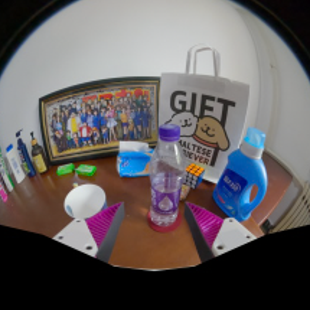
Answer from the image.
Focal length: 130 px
pixel x=62, y=195 camera distance: 0.327 metres
sensor-to-blue detergent bottle @ x=242, y=179 distance: 0.237 metres
the gift bag @ x=205, y=118 range from camera: 0.339 metres
camera-to-pixel x=195, y=69 distance: 0.324 metres
pixel x=78, y=153 depth estimate: 0.498 metres
